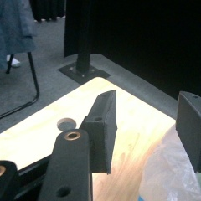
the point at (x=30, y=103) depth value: 1.416 metres.
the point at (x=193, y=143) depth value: 0.080 metres.
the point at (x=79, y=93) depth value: 0.605 metres.
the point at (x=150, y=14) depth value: 1.432 metres.
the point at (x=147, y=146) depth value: 0.483 metres.
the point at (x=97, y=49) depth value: 2.016 metres.
